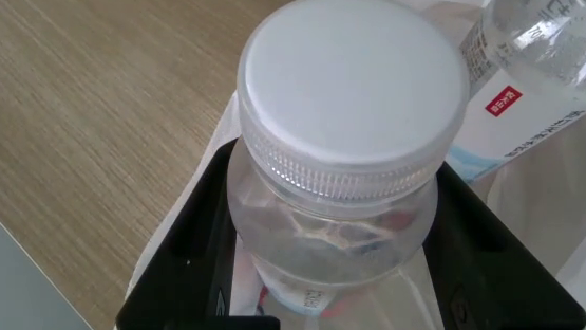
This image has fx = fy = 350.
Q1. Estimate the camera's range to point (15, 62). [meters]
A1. 0.289 meters

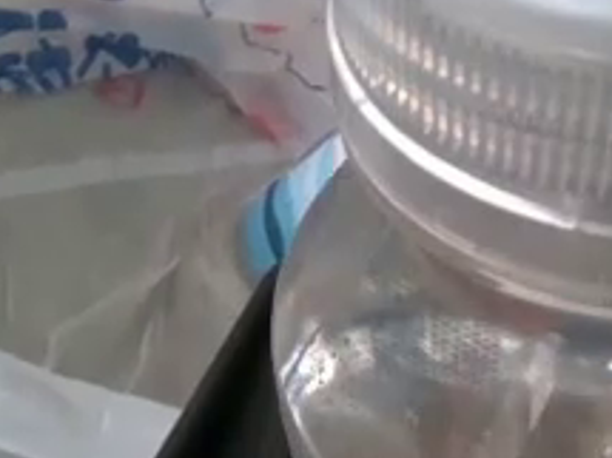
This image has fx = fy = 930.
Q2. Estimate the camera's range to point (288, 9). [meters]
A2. 0.352 meters

